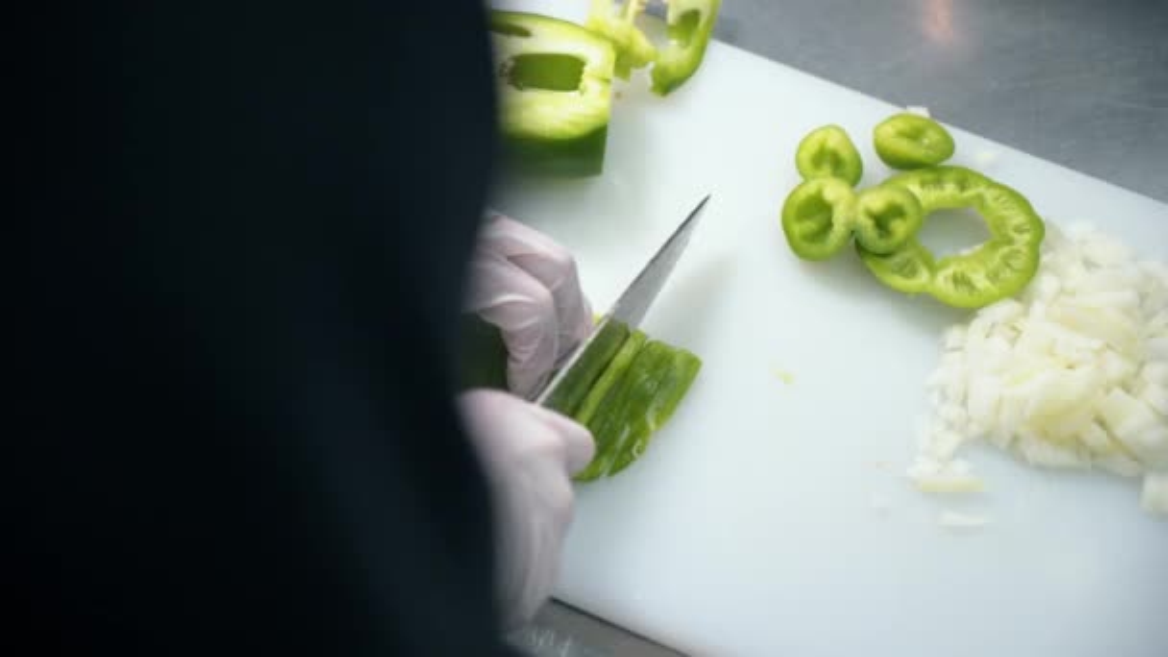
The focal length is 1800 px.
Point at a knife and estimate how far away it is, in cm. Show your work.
Position in the image: (617, 323)
Edges: (552, 408), (709, 194)
Size in pixels = sqrt((709 - 552)**2 + (408 - 194)**2) = 265 px
True size ~ 10.4 cm
Depth = focal length * true size / size in pixels = 1800 * 10.4 / 265 = 70.6 cm
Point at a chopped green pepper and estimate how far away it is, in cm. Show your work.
Position in the image: (974, 264)
Edges: (859, 252), (1044, 231)
Size in pixels = sqrt((1044 - 859)**2 + (252 - 231)**2) = 186 px
True size ~ 7.9 cm
Depth = focal length * true size / size in pixels = 1800 * 7.9 / 186 = 76.5 cm
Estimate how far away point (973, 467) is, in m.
0.737
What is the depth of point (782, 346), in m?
0.756
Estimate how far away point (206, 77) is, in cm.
37.5
